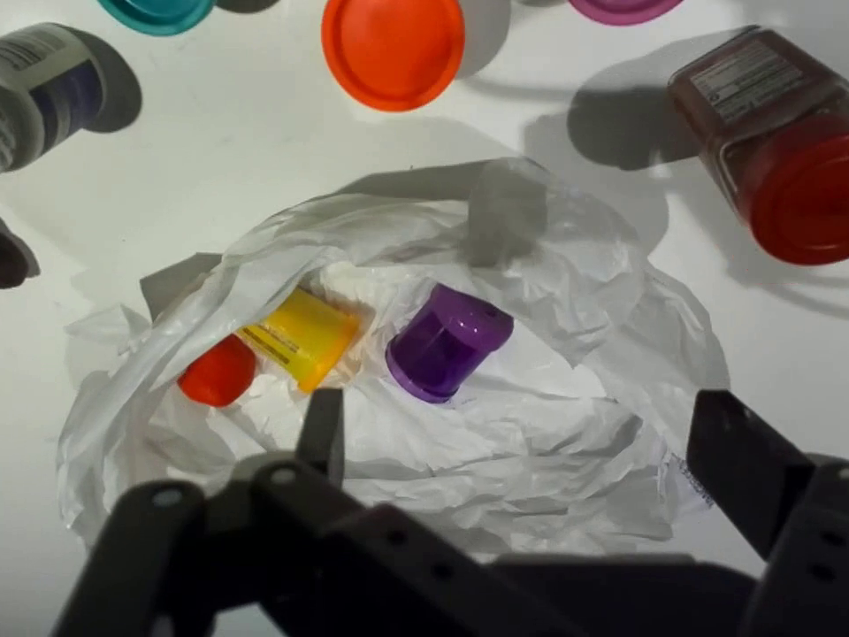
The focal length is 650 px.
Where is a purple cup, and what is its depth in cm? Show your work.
Location: (451, 344)
Opposite edges: (413, 316), (477, 368)
Span in the image = √((477 − 413)² + (368 − 316)²) = 82 px
Physical span ≈ 4.3 cm
Depth = focal length × physical span / span in the image = 650 × 4.3 / 82 = 34.1 cm
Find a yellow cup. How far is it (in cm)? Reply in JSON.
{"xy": [302, 336], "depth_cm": 33.4}
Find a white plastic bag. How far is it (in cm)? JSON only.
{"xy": [615, 292], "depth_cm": 26.0}
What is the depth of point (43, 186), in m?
0.346
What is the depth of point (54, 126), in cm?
27.1
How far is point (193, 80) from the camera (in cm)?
30.1
